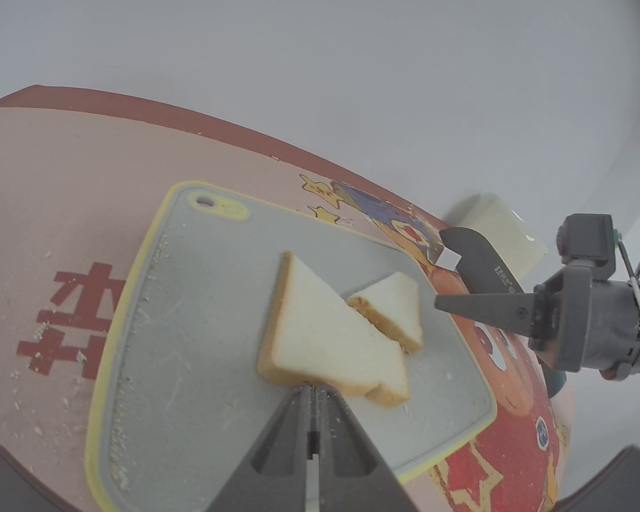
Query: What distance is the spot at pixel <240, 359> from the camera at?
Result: approximately 8.6 cm
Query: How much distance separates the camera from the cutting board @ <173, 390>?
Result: approximately 6.4 cm
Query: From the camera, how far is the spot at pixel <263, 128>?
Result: approximately 34.7 cm
